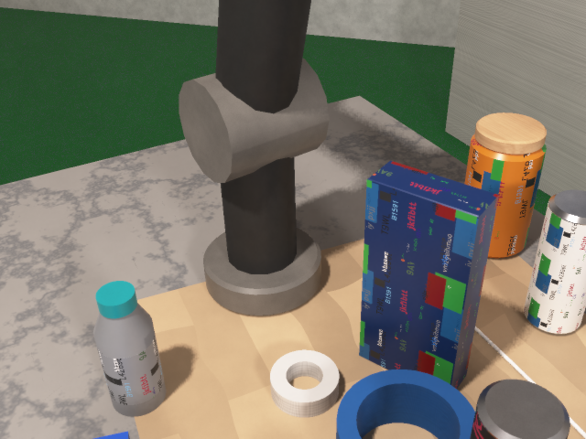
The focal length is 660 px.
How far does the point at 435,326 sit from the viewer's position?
530 mm

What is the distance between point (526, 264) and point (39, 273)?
1.746 ft

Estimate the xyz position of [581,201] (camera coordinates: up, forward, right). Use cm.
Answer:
(1.5, 57.0, 25.1)

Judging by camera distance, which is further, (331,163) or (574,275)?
(331,163)

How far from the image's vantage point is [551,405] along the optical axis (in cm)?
39.0

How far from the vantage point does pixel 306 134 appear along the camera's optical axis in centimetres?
58.3

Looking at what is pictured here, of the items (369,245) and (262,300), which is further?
(262,300)

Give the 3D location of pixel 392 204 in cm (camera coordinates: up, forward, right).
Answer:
(1.1, 49.7, 7.5)

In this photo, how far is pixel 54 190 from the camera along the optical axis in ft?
2.84

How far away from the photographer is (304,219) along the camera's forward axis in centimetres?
79.5

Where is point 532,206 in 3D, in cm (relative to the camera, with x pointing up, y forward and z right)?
(1.4, 69.4, 25.3)

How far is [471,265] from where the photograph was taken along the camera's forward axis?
479mm

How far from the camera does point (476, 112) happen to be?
238.7 centimetres

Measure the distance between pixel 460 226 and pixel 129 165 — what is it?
1.884 ft

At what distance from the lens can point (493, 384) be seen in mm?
406

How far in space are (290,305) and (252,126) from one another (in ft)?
0.65

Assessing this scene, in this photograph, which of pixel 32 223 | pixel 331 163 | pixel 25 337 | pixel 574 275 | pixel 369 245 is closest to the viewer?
pixel 369 245

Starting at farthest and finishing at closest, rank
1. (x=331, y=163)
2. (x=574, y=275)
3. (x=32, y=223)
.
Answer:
(x=331, y=163) > (x=32, y=223) > (x=574, y=275)

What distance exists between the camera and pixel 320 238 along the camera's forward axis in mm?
763

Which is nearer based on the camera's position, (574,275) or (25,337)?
(574,275)

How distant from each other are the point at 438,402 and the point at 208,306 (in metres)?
0.26

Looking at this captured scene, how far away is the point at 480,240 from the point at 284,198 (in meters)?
0.20

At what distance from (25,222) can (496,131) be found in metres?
0.56
